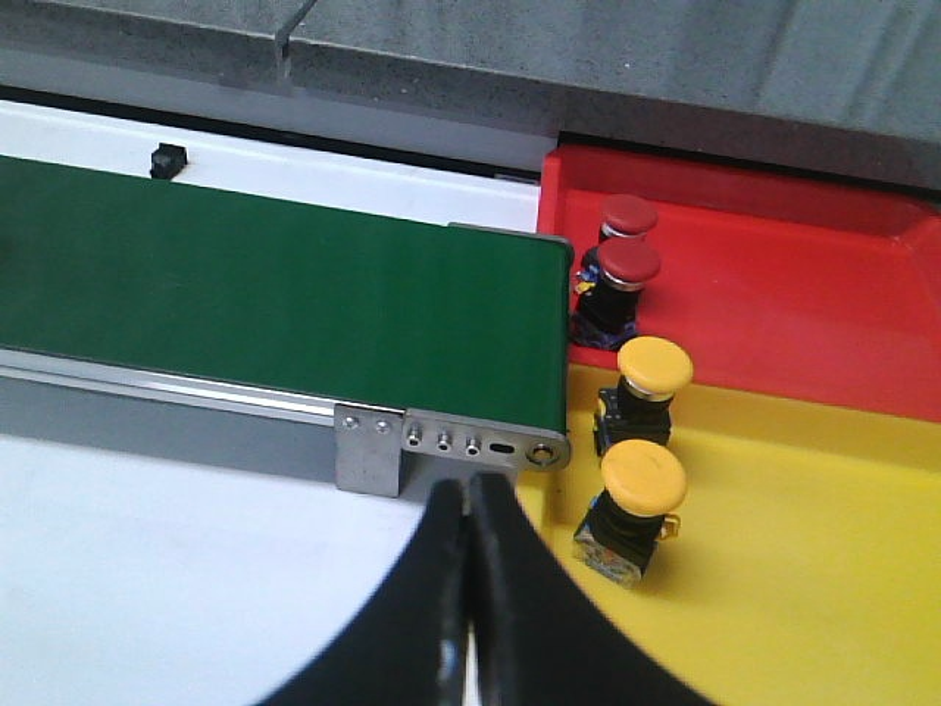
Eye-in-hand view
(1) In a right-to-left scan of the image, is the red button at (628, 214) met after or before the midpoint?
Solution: before
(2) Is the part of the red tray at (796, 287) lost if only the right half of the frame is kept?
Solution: no
